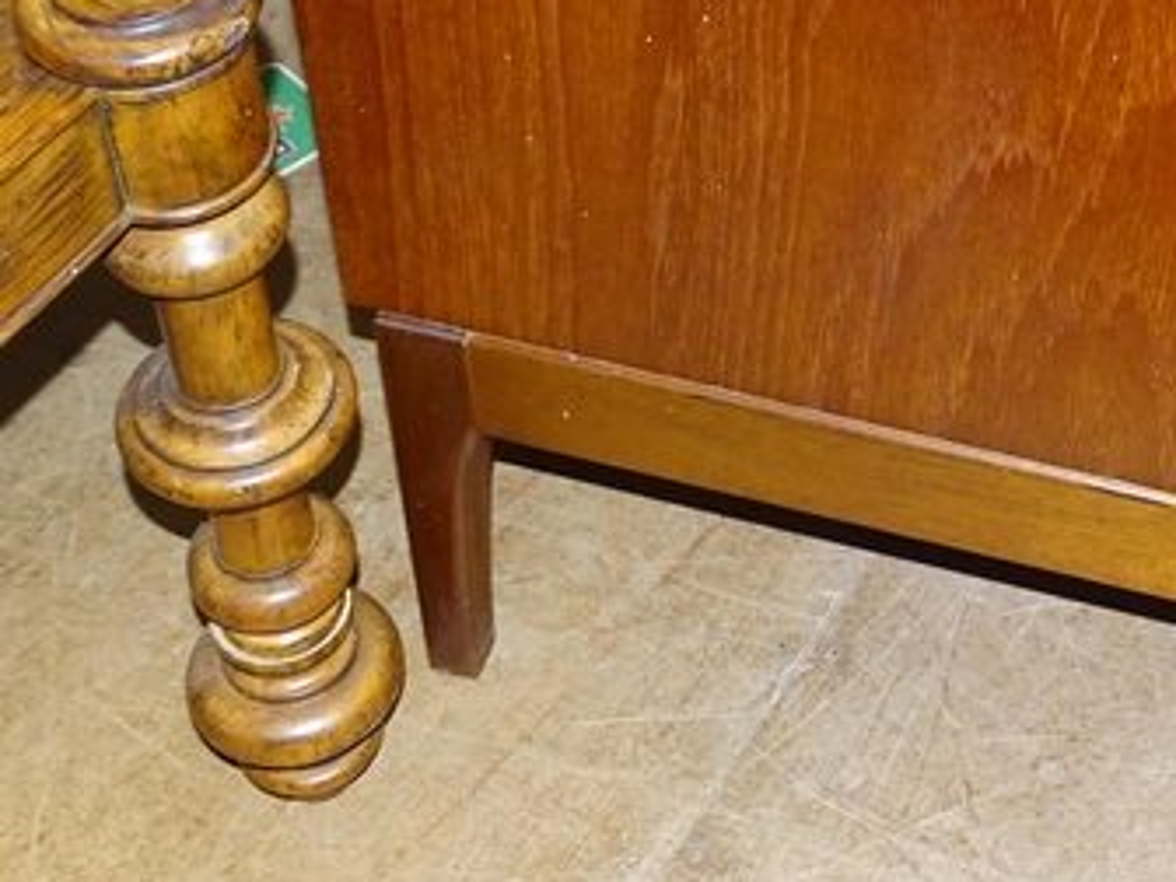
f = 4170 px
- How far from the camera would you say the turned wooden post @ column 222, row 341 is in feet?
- The depth is 5 feet.
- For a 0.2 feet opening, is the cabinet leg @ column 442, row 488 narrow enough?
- Yep
